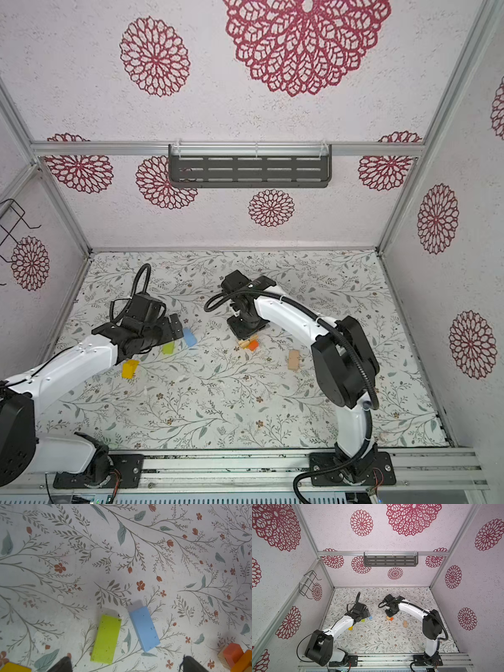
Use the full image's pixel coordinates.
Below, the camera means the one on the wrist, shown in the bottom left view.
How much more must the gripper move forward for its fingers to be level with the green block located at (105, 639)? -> 63 millimetres
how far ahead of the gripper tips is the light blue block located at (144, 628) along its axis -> 82 millimetres
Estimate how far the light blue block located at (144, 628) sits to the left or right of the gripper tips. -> right: 26 millimetres
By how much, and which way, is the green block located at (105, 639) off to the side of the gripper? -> left: 31 millimetres
